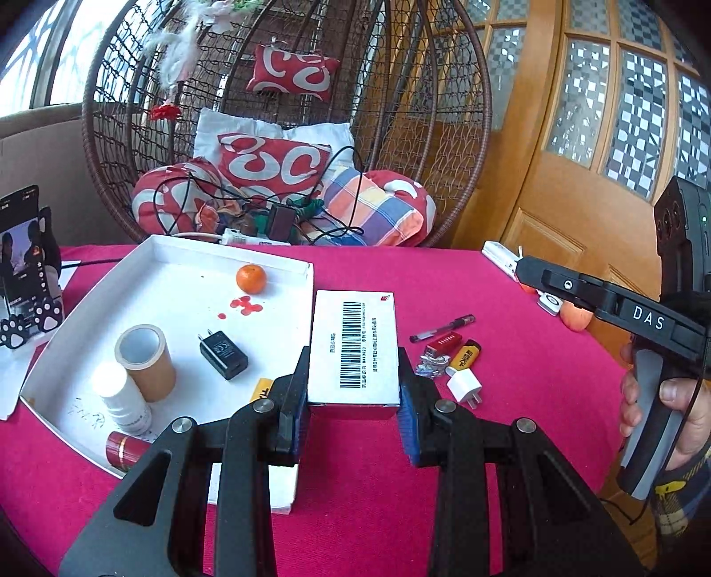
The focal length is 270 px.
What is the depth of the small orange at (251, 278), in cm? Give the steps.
Actual size ≈ 3.8 cm
Opposite edges: (251, 264), (251, 294)
Apparent size = 294 − 264 = 30 px
Depth = focal length × actual size ÷ apparent size = 270 × 3.8 ÷ 30 = 34.2 cm
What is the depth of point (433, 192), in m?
0.736
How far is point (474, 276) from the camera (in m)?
0.561
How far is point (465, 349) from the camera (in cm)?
33.3
